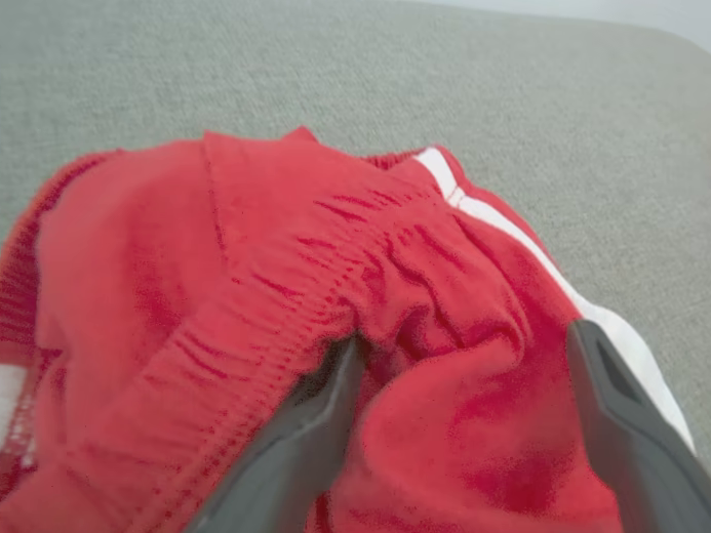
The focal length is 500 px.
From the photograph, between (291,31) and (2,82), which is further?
(291,31)

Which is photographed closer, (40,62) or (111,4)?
(40,62)

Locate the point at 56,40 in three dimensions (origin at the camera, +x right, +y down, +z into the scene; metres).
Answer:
(-0.128, -0.097, 0.252)

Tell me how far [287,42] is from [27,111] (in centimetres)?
11.8

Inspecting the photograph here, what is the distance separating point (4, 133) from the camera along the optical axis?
0.202 metres

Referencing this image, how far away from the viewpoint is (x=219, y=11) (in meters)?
0.281

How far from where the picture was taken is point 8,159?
0.194 meters

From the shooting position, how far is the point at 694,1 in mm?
577

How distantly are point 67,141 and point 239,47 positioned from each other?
0.098 metres

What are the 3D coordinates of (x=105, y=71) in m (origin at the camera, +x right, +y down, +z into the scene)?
(-0.104, -0.082, 0.244)

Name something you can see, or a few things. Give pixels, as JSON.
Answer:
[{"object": "gathered waistband", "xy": [287, 302]}]

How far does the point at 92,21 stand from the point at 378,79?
0.440ft

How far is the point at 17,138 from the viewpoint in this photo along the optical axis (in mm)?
202

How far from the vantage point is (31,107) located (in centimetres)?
21.6

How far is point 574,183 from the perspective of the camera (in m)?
0.242

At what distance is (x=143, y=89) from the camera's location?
24.0cm

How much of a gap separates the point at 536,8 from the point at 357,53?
363 mm

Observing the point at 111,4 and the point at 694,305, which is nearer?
the point at 694,305
